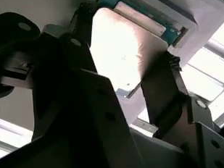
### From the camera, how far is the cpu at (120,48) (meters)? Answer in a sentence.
From the viewpoint of this photo, the cpu at (120,48) is 0.146m away.

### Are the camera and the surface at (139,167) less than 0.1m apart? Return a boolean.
True

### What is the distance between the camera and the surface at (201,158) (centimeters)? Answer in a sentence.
The camera sees the surface at (201,158) at a depth of 8.6cm.

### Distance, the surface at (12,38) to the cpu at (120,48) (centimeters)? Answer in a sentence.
The straight-line distance between the surface at (12,38) and the cpu at (120,48) is 6.3cm.

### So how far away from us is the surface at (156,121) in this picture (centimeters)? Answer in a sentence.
The depth of the surface at (156,121) is 13.4cm.

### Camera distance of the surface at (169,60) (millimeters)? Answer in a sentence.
The surface at (169,60) sits 145mm from the camera.

